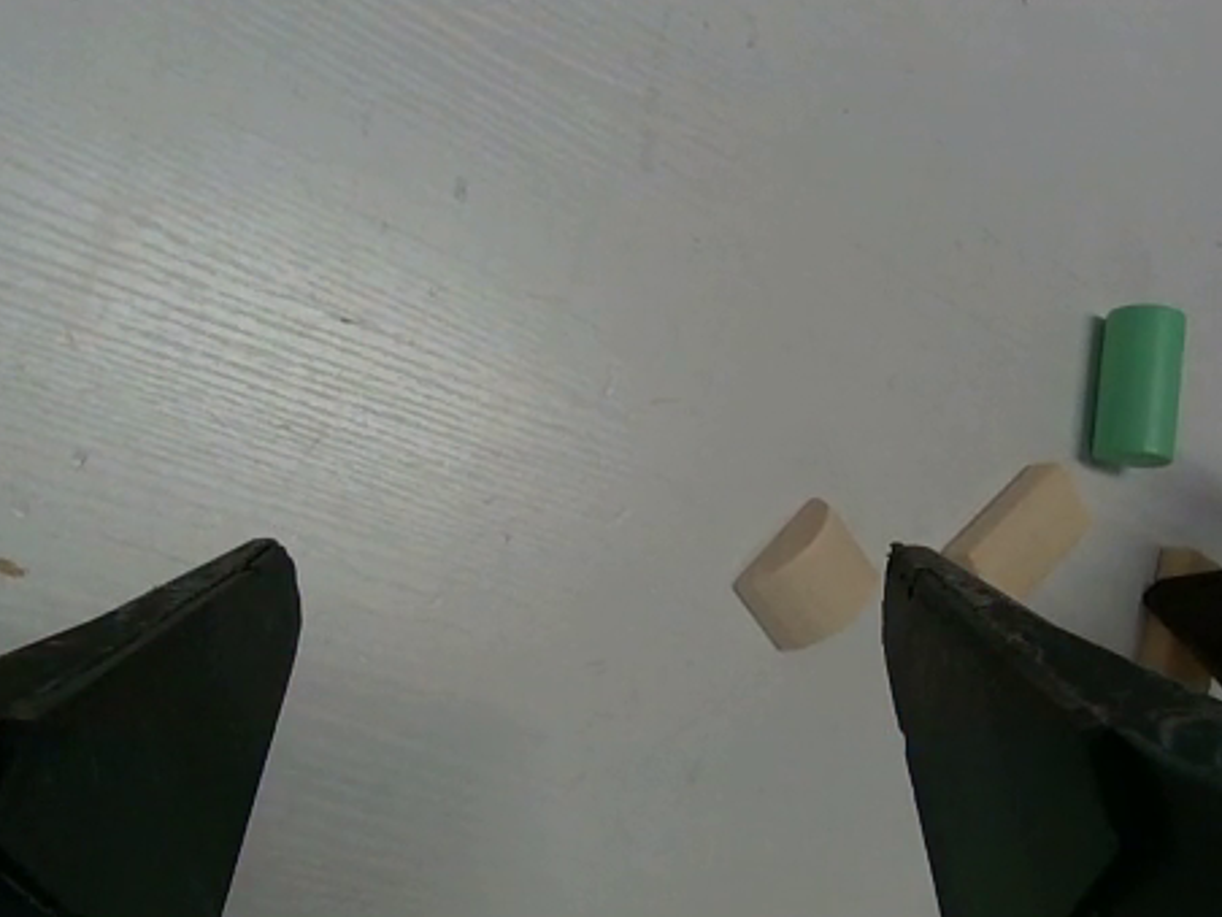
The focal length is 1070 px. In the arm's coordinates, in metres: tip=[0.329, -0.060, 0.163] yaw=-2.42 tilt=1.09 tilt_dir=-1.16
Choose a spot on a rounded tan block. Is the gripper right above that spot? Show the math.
Rounded tan block: pixel (809, 585)
Going straight down, the gripper lands at: (318, 569)
Offset right in the picture ≈ 0.146 m
Offset up in the picture ≈ -0.003 m
Picture right, in the arm's axes = (cos(yaw), sin(yaw)) = (cos(-2.42), sin(-2.42)) = (-0.751, -0.661)
Picture up, in the arm's axes = (-sin(yaw), cos(yaw)) = (0.661, -0.751)
Move = offset right · picture right + offset up · picture up = 0.146 · (-0.751, -0.661) + (-0.003) · (0.661, -0.751) = (-0.112, -0.094) m
New position = tip + move = (0.329, -0.060) + (-0.112, -0.094) = (0.217, -0.154) m
Length of the move = √((-0.112)² + (-0.094)²) = 0.146 m
Lined up (within 0.02 m)? 0.146 ≥ 0.02, so no
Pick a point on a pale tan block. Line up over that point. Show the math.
Pale tan block: pixel (1012, 545)
Going straight down, the gripper lands at: (318, 569)
Offset right in the picture ≈ 0.242 m
Offset up in the picture ≈ 0.011 m
Picture right, in the arm's axes = (cos(yaw), sin(yaw)) = (cos(-2.42), sin(-2.42)) = (-0.751, -0.661)
Picture up, in the arm's axes = (-sin(yaw), cos(yaw)) = (0.661, -0.751)
Move = offset right · picture right + offset up · picture up = 0.242 · (-0.751, -0.661) + 0.011 · (0.661, -0.751) = (-0.174, -0.168) m
New position = tip + move = (0.329, -0.060) + (-0.174, -0.168) = (0.155, -0.228) m
Length of the move = √((-0.174)² + (-0.168)²) = 0.242 m
Lined up to begin with (within 0.02 m)? 0.242 ≥ 0.02, so no
